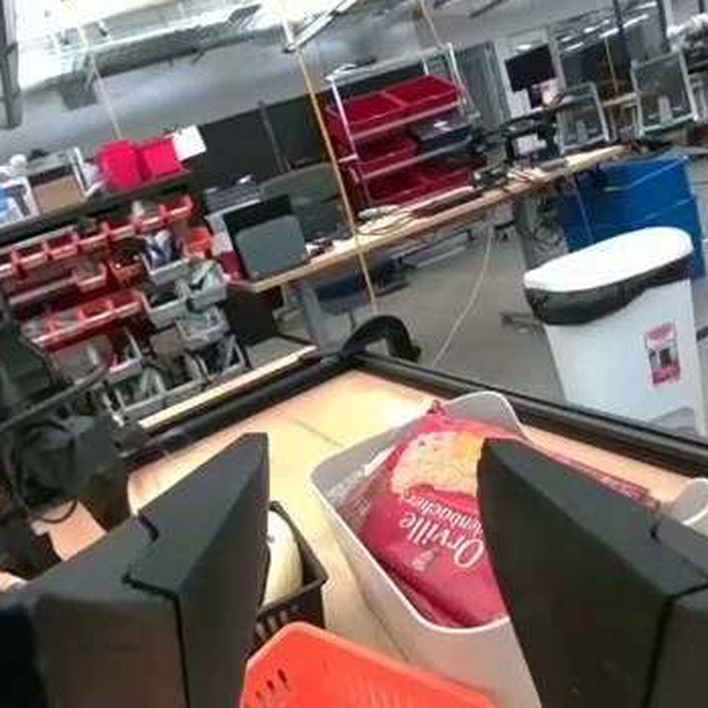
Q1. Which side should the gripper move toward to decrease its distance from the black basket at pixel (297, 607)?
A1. Left.

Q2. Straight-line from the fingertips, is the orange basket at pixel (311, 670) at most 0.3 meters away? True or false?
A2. True.

